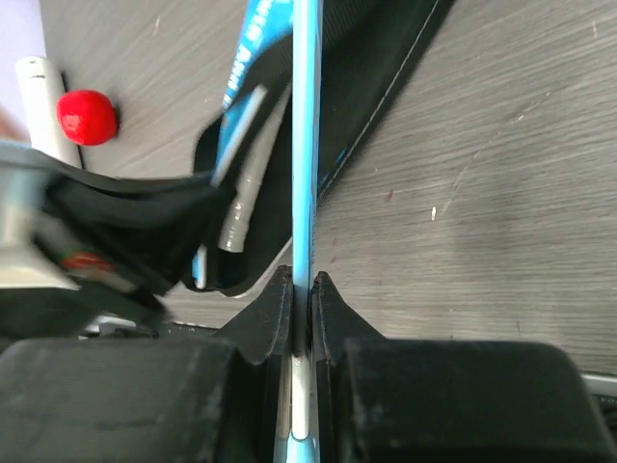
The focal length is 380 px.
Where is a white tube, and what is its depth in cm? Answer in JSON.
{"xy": [40, 77], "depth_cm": 63.9}
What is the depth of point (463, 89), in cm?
23.2
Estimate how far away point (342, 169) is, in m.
0.296
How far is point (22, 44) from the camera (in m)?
0.777
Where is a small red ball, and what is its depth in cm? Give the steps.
Position in the image: (87, 113)
Edge pixels: (87, 90), (87, 145)
Apparent span = 145 − 90 = 55 px
Actual span ≈ 7.4 cm
Depth = focal length × actual span / apparent span = 380 × 7.4 / 55 = 51.1 cm
